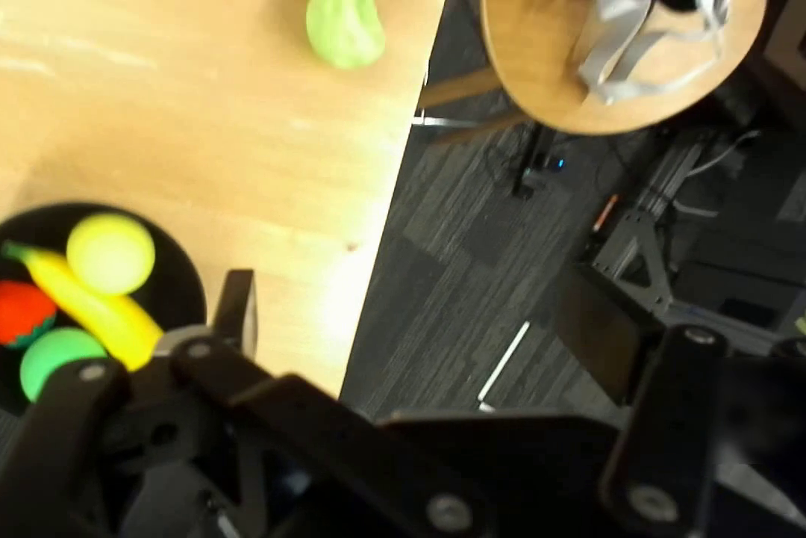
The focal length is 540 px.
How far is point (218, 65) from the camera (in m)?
0.437
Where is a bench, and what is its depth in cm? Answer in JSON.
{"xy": [269, 168], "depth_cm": 46.2}
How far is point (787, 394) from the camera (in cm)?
10.8
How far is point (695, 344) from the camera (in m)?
0.105
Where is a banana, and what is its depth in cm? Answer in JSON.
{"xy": [89, 305], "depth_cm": 39.8}
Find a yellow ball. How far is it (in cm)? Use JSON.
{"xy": [112, 253], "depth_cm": 38.4}
